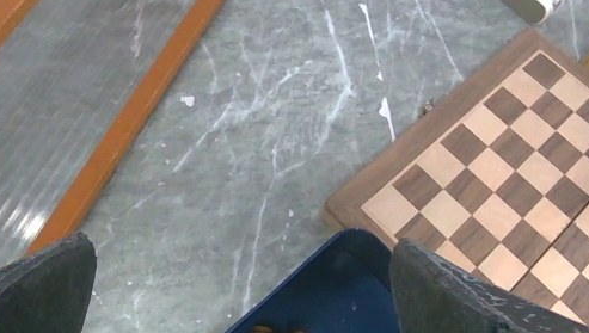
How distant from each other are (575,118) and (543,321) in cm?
44.4

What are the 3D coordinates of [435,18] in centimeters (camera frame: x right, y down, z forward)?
(14.2, -15.0, 53.7)

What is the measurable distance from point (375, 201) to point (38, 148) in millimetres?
277

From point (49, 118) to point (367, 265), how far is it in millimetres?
289

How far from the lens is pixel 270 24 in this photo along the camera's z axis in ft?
1.650

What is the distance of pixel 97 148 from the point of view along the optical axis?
398 millimetres

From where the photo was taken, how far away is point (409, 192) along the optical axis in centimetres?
41.8

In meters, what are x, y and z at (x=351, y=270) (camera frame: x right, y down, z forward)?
(0.044, 0.081, 0.405)

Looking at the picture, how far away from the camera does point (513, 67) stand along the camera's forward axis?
1.610 ft

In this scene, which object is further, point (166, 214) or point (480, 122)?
point (480, 122)

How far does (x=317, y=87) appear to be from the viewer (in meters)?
0.479

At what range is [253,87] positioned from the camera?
0.469m

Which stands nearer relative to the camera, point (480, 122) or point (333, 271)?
point (333, 271)

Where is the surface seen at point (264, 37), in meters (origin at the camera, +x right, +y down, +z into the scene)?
(-0.029, -0.123, 0.495)

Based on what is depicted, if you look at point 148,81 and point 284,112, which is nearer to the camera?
point 148,81

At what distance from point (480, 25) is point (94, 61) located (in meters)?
0.381

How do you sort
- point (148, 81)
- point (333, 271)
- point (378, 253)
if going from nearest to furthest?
point (378, 253)
point (333, 271)
point (148, 81)

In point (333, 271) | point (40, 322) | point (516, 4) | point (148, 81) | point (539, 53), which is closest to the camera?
point (40, 322)

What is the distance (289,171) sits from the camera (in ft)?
1.437

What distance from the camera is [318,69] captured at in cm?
48.9

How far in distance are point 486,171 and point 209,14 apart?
0.914 feet

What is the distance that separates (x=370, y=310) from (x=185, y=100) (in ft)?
0.774

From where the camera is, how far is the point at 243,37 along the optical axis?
492mm
